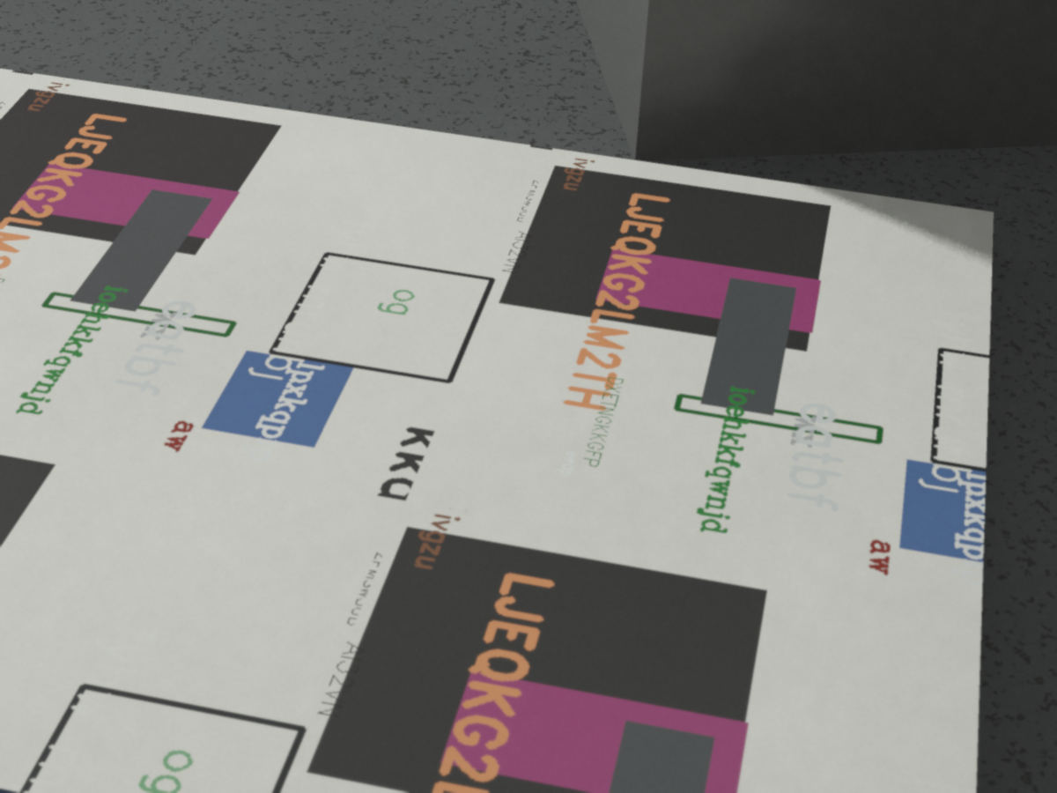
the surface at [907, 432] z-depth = 0.285 meters.
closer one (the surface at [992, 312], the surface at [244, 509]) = The surface at [244, 509].
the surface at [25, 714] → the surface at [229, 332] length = 0.085 meters.
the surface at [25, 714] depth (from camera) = 0.232 meters.
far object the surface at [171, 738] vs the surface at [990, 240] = The surface at [990, 240].
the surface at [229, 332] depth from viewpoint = 0.299 meters.
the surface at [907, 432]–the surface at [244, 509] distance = 0.102 meters.
